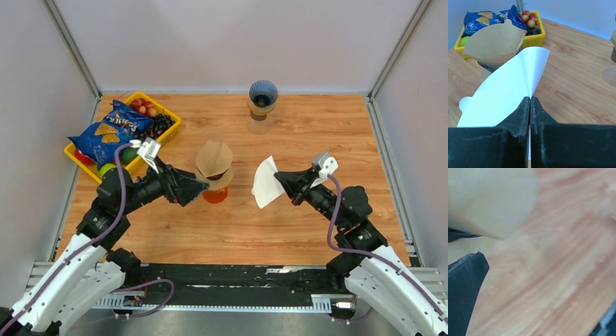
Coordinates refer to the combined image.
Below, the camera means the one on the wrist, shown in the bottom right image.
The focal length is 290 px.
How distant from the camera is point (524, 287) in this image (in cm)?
46.5

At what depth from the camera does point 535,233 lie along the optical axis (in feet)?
1.704

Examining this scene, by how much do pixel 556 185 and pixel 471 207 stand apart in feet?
1.433

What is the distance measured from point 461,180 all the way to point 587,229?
17.36 inches

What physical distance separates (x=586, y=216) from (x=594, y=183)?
0.115 m

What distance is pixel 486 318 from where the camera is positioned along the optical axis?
413mm

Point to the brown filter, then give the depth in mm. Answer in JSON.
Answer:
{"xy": [477, 175], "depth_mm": 201}

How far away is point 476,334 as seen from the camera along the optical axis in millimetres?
398

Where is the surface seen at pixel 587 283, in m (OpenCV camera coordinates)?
(0.103, 0.058, 0.539)

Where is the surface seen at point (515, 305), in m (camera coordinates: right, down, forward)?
(-0.022, 0.079, 0.444)

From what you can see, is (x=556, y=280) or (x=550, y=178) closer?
(x=556, y=280)

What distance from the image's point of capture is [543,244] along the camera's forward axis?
1.704ft

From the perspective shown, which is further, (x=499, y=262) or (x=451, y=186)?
(x=499, y=262)

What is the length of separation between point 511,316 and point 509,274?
6.4 cm

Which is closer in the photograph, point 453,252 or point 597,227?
point 453,252

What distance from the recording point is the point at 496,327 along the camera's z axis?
41.7 centimetres

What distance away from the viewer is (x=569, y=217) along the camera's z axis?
58.4cm

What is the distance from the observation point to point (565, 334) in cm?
47.2
